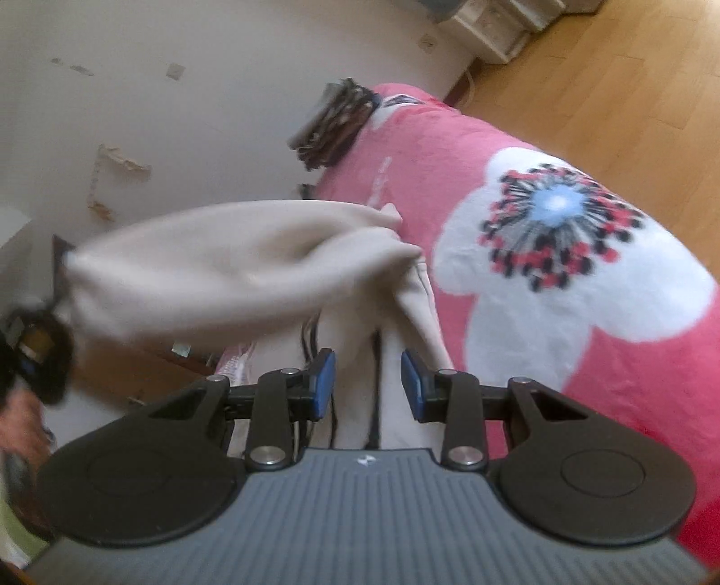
In this photo, of the spot at pixel (368, 27) and the spot at pixel (528, 499), the one closer to the camera is the spot at pixel (528, 499).
The camera is separated from the spot at pixel (386, 172) by 49.7 cm.
The difference in camera distance, the spot at pixel (175, 365) minus the spot at pixel (458, 261), is 229.1 cm.
The actual distance between the spot at pixel (368, 27) and the spot at pixel (528, 499) is close to 182.3 cm.
